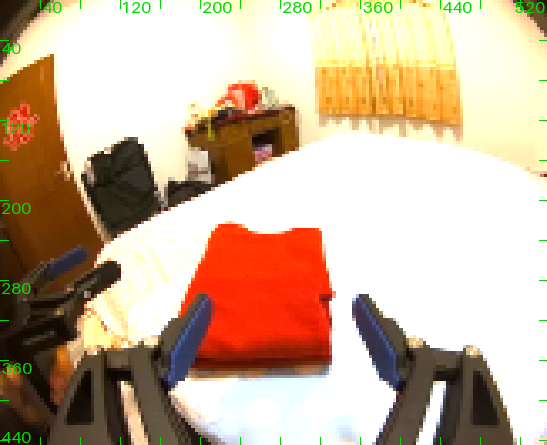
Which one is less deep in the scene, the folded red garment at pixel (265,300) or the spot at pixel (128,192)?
the folded red garment at pixel (265,300)
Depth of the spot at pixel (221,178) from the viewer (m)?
approx. 1.977 metres
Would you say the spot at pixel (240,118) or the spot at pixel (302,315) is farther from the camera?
the spot at pixel (240,118)
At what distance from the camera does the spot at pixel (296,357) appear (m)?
approx. 0.175 metres
